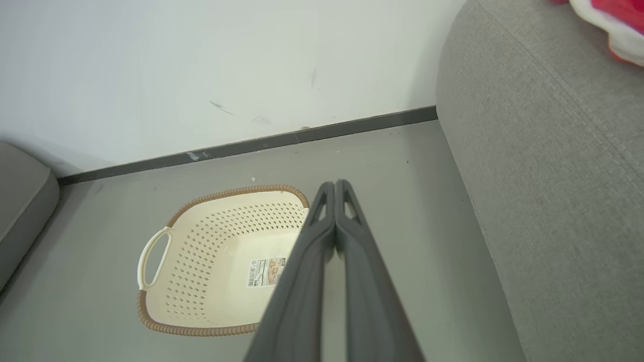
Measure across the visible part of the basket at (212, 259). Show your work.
True size ~ 23.8 cm
Edge pixels: (180, 334), (244, 188)
Apparent size = sqrt((244 - 180)**2 + (334 - 188)**2) = 159 px
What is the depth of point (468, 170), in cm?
36.4
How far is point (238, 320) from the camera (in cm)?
46.1
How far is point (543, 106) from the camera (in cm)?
20.6
